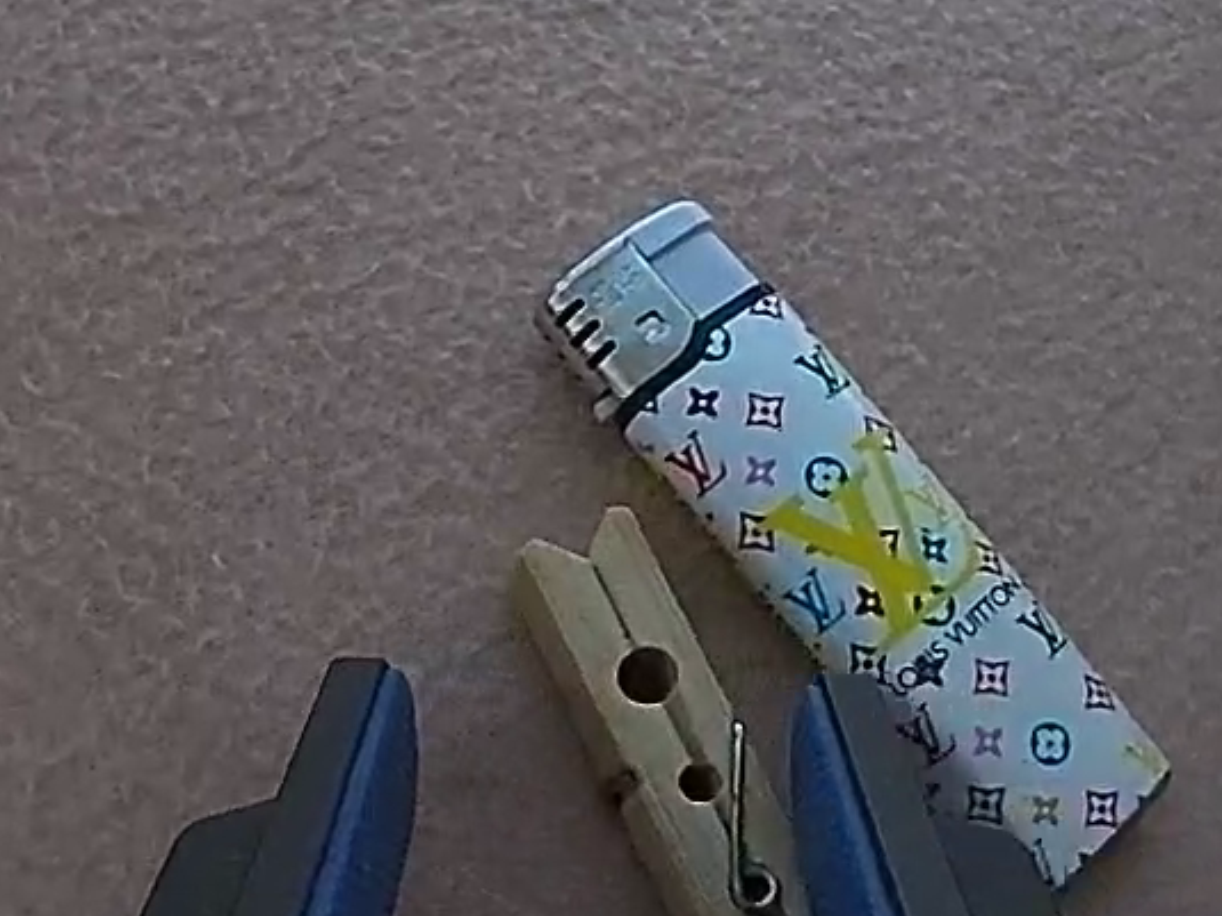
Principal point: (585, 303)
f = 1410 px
1. Compute the position of the wooden clothespin relative to the camera in millimetres. Axis convention: x right, y down, z forward.
[6, 38, 130]
2. Relative to the camera, what is the 3D location of the patterned lighter? Give three values in millimetres along the axes x right, y down, z forward.
[9, 1, 145]
